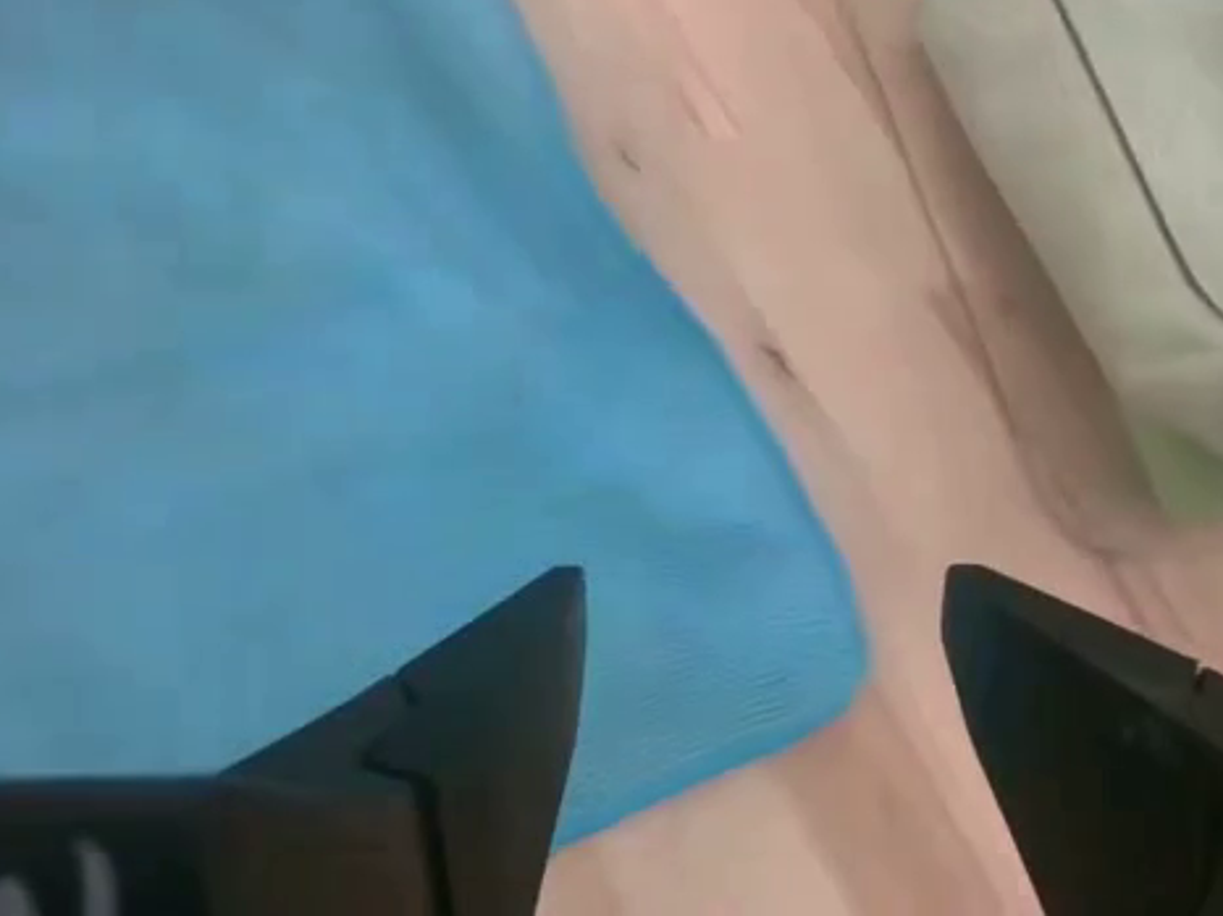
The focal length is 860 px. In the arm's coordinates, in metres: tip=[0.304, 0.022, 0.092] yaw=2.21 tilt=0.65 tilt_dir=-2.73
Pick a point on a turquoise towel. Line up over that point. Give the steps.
Turquoise towel: pixel (290, 376)
Where the gripper would land: (653, 636)
Error right in the image ≈ -0.096 m
Error up in the image ≈ 0.064 m
Image right, in the arm's axes = (cos(yaw), sin(yaw)) = (cos(2.21), sin(2.21)) = (-0.597, 0.803)
Image up, in the arm's axes = (-sin(yaw), cos(yaw)) = (-0.803, -0.597)
Move = error right · image right + error up · image up = -0.096 · (-0.597, 0.803) + 0.064 · (-0.803, -0.597) = (0.006, -0.115) m
New position = tip + move = (0.304, 0.022) + (0.006, -0.115) = (0.310, -0.093) m
Length of the move = √(0.006² + (-0.115)²) = 0.115 m
Lined up to begin with (within 0.02 m)? 0.115 ≥ 0.02, so no
